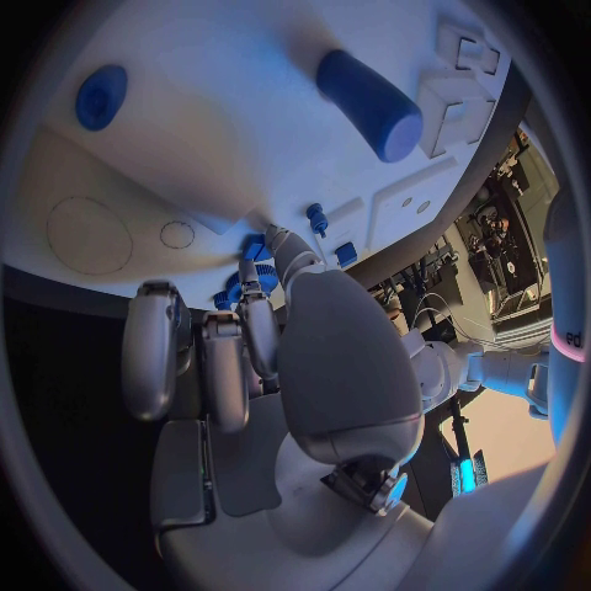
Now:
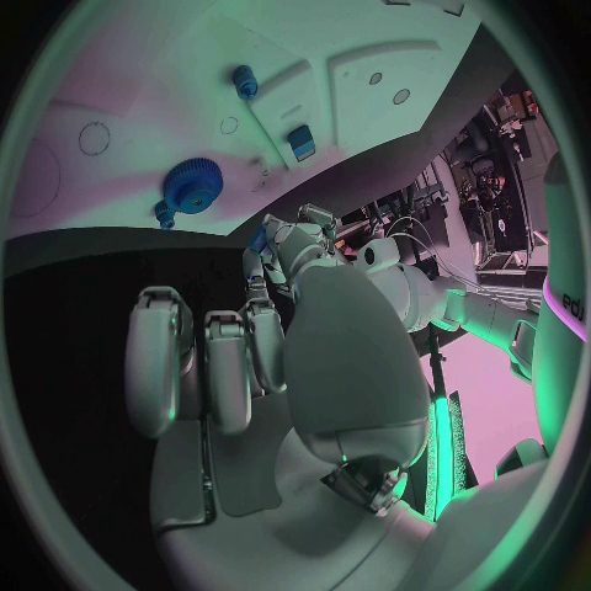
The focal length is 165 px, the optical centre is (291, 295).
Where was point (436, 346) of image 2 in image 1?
[458, 409]
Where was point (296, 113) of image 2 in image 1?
[345, 235]
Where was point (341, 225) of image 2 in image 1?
hidden
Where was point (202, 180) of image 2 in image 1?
[264, 283]
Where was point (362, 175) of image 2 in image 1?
[383, 261]
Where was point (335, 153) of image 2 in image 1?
[366, 254]
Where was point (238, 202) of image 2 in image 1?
[281, 293]
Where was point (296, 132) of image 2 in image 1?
[342, 247]
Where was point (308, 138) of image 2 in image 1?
[353, 253]
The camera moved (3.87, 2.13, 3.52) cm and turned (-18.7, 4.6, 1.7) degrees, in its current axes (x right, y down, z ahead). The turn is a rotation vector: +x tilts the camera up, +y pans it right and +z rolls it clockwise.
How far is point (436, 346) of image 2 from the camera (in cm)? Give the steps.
Match in image 1: (458, 409)
Lens distortion: too large to triangulate
Depth by eye ≈ 50.6 cm
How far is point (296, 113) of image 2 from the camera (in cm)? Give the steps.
Match in image 1: (345, 235)
Lens distortion: too large to triangulate
Depth by eye ≈ 10.8 cm
